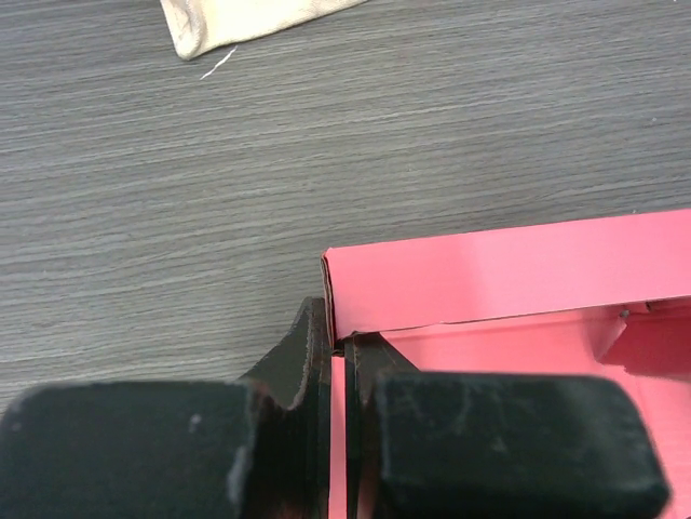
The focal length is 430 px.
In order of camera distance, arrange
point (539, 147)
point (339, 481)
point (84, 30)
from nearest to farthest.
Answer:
point (339, 481), point (539, 147), point (84, 30)

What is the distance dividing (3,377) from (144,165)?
0.113 metres

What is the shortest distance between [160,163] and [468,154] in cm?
14.8

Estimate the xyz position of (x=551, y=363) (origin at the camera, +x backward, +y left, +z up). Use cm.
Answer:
(-17.5, -8.5, -4.2)

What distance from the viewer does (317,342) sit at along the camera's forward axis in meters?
0.105

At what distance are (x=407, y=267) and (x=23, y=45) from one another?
251mm

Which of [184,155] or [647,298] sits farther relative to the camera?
[184,155]

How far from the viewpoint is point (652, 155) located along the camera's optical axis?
196 mm

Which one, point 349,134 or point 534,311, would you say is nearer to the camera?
point 534,311

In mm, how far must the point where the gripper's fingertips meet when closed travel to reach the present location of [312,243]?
53

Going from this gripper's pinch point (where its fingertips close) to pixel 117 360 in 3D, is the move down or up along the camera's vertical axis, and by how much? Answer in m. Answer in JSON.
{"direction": "down", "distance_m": 0.025}

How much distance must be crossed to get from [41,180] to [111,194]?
3.8 centimetres

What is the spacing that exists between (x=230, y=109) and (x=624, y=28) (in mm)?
203

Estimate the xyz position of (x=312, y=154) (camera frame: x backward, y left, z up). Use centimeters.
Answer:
(-20.3, 1.6, 5.2)

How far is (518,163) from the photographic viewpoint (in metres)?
0.198

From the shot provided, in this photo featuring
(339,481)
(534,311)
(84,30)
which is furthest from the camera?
(84,30)

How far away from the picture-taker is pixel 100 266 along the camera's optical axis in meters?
0.195

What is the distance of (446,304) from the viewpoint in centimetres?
10.0

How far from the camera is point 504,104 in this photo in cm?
20.5

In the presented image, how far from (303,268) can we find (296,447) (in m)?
0.142

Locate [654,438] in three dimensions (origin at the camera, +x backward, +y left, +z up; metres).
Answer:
(-0.169, -0.124, -0.071)

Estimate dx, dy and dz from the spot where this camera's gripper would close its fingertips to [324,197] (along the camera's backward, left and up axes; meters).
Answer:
(-0.049, 0.007, 0.048)

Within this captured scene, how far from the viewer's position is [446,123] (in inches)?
8.03

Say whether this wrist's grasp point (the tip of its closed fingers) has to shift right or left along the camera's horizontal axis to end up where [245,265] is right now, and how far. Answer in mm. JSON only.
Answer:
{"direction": "left", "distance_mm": 42}

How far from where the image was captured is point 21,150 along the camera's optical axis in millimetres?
210

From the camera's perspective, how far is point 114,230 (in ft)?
0.651

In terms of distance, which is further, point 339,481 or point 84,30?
point 84,30
